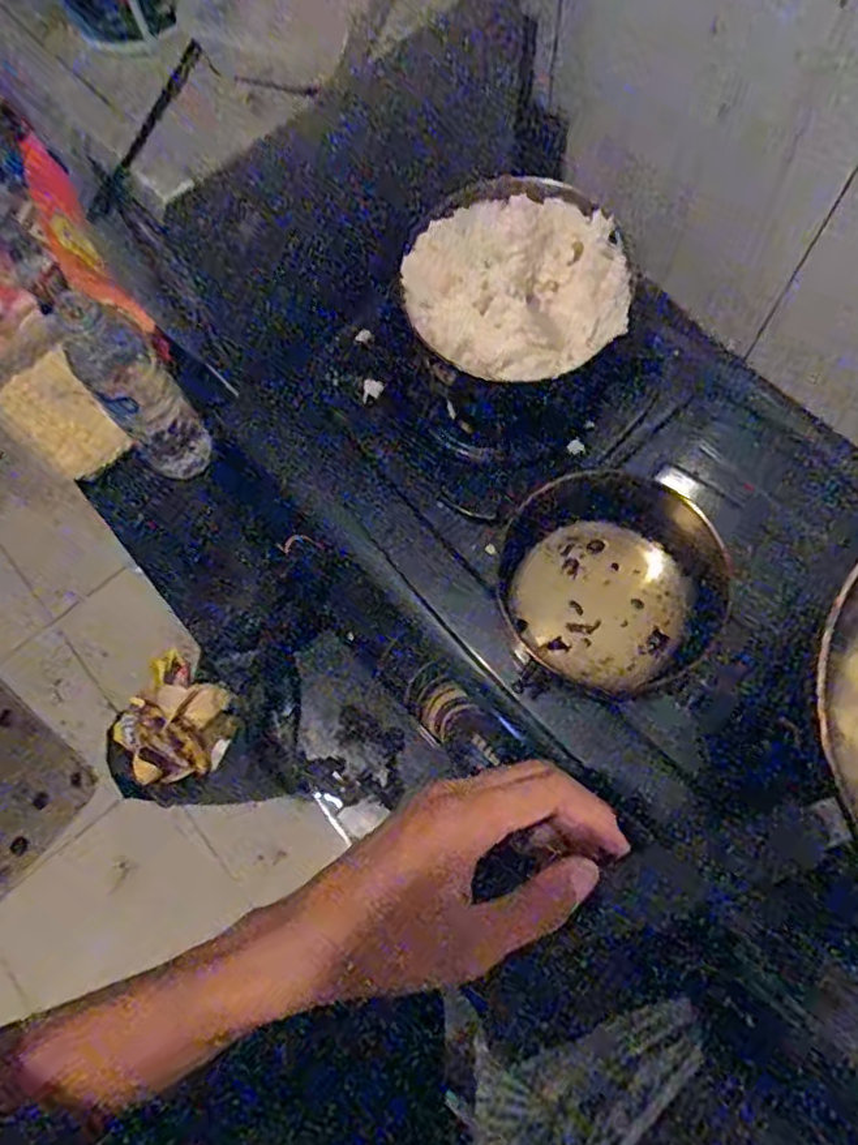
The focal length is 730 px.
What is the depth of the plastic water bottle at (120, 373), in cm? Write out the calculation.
Edge pixels: (59, 294), (206, 470)
Actual size ≈ 20.1 cm
Size in pixels = √((206 - 59)² + (470 - 294)²) = 229 px
Distance = focal length × actual size / size in pixels = 730 × 20.1 / 229 = 64.1 cm
